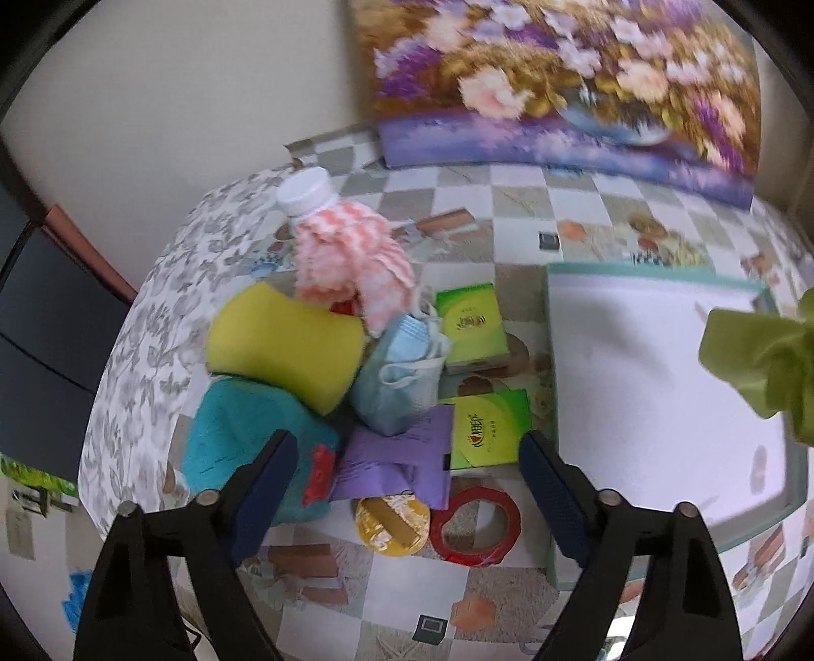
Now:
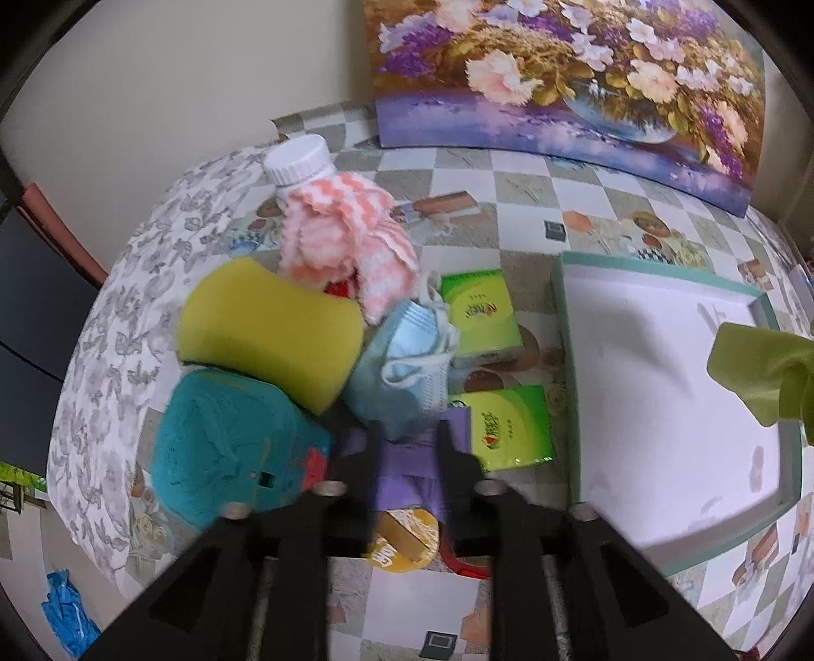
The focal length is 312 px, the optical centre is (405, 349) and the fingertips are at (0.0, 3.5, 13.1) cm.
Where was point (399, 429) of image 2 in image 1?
[394, 425]
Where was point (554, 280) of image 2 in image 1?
[544, 290]
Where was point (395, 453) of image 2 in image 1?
[386, 444]
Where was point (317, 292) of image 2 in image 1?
[324, 311]
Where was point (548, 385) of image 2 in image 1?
[534, 388]
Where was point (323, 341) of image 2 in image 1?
[328, 353]
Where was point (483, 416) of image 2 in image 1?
[469, 417]
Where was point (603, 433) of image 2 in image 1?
[586, 433]
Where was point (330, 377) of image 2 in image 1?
[335, 383]
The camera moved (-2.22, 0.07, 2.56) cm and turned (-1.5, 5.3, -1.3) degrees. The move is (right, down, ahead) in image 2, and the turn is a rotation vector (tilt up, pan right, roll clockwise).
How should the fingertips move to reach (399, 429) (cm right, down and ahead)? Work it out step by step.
Match in image 1: (394, 425)
Lens distortion: small
Without the rotation = (394, 425) rotated by (1.5, -5.3, 1.3) degrees = (363, 416)
Shift in x = 363 - 399 = -36 px
Pixels from centre = 363 - 405 = -42 px
Depth = (focal length * move right - pixels from centre * move ahead) / shift = (312 * (-2.22) - (-42) * 2.56) / (-36) = (-692.64 - (-107.52)) / (-36) = -585.12 / (-36) = 16.3 cm
Right of the camera: about -0.4 cm
Down from the camera: about 4.3 cm
Offset = (right, down, depth) - fingertips = (-0.4, 4.3, 16.3) - (0.0, 3.5, 13.1) = (-0.4, 0.8, 3.2) cm
Between the fingers? no
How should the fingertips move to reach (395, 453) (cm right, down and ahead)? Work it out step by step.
Match in image 1: (386, 444)
Lens distortion: small
Without the rotation = (386, 444) rotated by (1.5, -5.3, 1.3) degrees = (355, 435)
Shift in x = 355 - 395 = -40 px
Pixels from centre = 355 - 405 = -50 px
Depth = (focal length * move right - pixels from centre * move ahead) / shift = (312 * (-2.22) - (-50) * 2.56) / (-40) = (-692.64 - (-128)) / (-40) = -564.64 / (-40) = 14.1 cm
Right of the camera: about -0.5 cm
Down from the camera: about 4.9 cm
Offset = (right, down, depth) - fingertips = (-0.5, 4.9, 14.1) - (0.0, 3.5, 13.1) = (-0.5, 1.4, 1.0) cm
Between the fingers? maybe
